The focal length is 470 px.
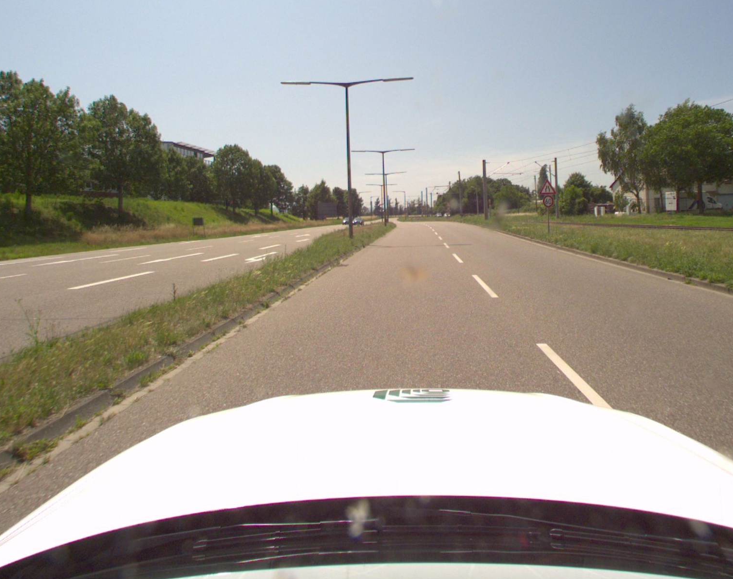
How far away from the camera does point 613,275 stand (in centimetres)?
997

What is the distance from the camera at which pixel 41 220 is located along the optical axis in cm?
3550

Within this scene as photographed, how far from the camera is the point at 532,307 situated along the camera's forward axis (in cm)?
724

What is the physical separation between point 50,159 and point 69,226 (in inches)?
199

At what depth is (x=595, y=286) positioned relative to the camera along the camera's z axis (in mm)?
8858

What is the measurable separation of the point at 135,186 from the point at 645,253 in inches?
1764

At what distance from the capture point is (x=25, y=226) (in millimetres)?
33407

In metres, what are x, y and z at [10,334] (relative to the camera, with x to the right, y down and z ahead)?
(-4.63, 0.52, 6.77)

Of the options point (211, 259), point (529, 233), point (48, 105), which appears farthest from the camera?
point (48, 105)

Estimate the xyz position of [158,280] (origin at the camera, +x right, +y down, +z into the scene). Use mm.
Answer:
(-5038, -301, 12116)

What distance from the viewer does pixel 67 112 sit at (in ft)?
109

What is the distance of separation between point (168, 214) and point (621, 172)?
169 ft

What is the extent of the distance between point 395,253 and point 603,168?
44709 millimetres

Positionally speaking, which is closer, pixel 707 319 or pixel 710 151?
pixel 707 319

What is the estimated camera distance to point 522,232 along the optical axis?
23986 millimetres

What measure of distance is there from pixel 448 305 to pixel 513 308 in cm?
102

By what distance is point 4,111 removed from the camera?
3055cm

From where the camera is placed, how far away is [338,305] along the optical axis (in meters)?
8.00

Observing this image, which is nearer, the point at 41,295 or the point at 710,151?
the point at 41,295

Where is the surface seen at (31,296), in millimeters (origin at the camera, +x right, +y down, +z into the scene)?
(-6630, 52, 10122)

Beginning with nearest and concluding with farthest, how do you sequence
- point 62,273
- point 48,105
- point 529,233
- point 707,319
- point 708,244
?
1. point 707,319
2. point 708,244
3. point 62,273
4. point 529,233
5. point 48,105

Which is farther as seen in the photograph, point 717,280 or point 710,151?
point 710,151

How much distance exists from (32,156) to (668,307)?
43063mm
